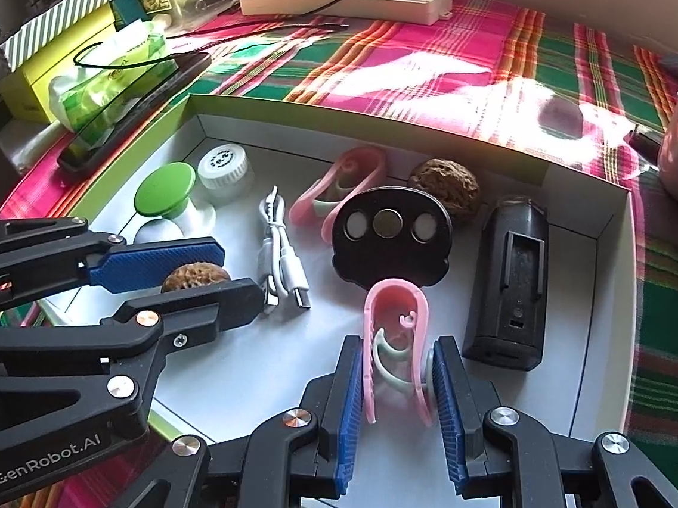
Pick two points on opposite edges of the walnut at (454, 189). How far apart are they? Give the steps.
Physical size ≈ 2.9 cm
Edges: (421, 164), (478, 208)
Size in the image = √((478 − 421)² + (208 − 164)²) = 72 px
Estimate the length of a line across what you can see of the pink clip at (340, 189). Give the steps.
Physical size ≈ 4.5 cm
Edges: (312, 222), (378, 147)
Size in the image = √((378 − 312)² + (222 − 147)²) = 100 px
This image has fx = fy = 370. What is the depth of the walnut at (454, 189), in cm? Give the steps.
Depth = focal length × physical size / size in the image = 370 × 2.9 / 72 = 14.9 cm
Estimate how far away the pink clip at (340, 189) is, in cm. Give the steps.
Depth = focal length × physical size / size in the image = 370 × 4.5 / 100 = 16.6 cm
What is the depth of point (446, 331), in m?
0.135
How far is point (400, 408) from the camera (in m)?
0.120
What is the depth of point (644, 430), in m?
0.108
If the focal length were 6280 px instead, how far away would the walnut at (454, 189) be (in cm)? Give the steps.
Depth = focal length × physical size / size in the image = 6280 × 2.9 / 72 = 252.9 cm
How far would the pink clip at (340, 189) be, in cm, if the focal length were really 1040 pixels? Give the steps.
Depth = focal length × physical size / size in the image = 1040 × 4.5 / 100 = 46.8 cm
